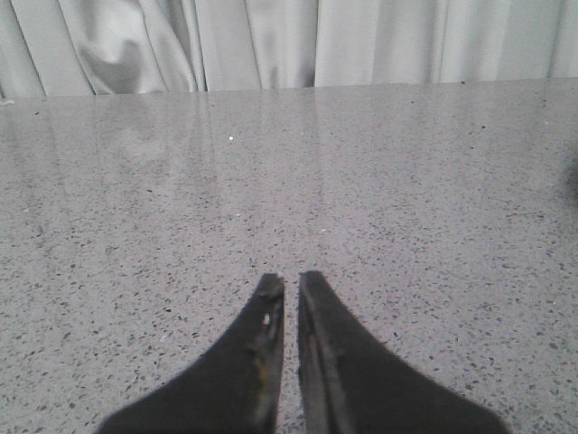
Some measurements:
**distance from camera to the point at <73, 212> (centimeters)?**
32.5

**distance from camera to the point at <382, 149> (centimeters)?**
41.6

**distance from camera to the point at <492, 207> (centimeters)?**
30.9

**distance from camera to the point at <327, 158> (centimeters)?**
40.1

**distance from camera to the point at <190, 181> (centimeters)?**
36.8

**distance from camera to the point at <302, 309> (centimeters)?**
9.5

